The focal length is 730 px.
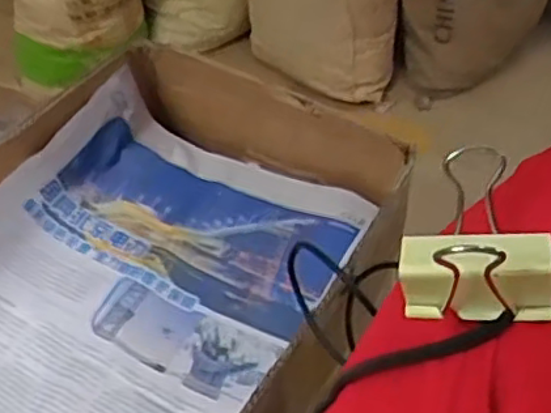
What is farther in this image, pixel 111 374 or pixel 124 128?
pixel 124 128

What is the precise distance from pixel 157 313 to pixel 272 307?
0.110 metres

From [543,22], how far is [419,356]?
1.854m

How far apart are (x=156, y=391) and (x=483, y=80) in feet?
4.968

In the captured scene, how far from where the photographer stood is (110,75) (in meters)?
0.783

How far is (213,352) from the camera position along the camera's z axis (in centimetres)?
66.1

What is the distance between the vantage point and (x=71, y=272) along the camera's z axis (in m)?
0.735

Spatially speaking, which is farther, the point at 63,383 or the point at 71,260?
the point at 71,260

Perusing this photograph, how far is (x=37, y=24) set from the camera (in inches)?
72.43

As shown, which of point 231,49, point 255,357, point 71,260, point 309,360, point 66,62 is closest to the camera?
point 309,360

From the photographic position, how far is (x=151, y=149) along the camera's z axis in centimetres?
82.7

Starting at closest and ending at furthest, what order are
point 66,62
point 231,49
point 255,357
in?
point 255,357, point 66,62, point 231,49

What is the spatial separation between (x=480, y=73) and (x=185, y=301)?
4.597 ft

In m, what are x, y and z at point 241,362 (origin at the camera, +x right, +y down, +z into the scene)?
(-0.030, 0.138, 0.647)

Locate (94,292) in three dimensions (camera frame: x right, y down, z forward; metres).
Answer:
(-0.178, 0.084, 0.714)

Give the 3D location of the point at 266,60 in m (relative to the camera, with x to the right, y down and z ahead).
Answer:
(-0.025, -0.395, 1.985)

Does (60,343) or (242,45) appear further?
(242,45)

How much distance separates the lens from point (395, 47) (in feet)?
6.027

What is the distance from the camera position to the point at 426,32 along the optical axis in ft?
6.012

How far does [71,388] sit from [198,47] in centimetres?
153.5

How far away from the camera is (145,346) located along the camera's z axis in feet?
2.196

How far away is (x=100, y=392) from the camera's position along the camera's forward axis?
640 millimetres

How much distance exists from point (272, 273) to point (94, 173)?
235 mm
